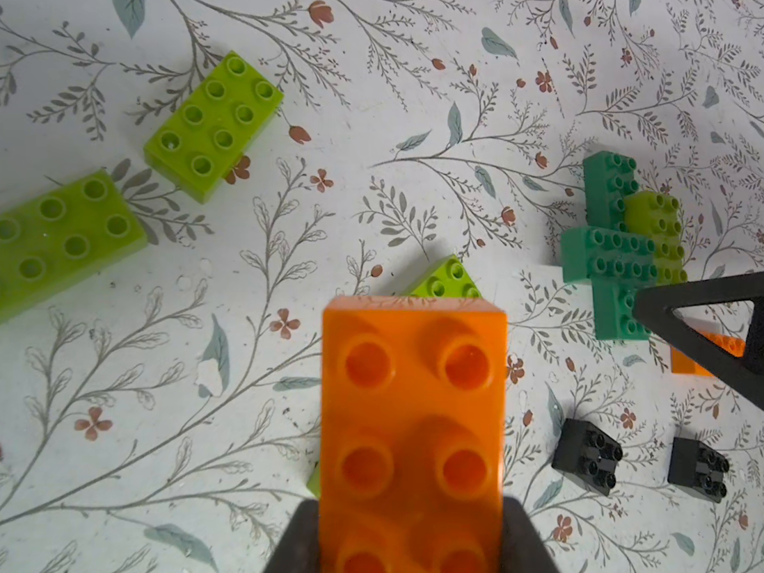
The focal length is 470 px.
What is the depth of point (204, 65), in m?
0.240
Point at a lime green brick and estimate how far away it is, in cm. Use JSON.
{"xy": [41, 246], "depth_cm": 18.1}
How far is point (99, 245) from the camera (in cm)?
18.9
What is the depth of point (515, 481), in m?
0.281
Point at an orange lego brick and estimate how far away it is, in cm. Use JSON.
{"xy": [412, 356], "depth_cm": 7.3}
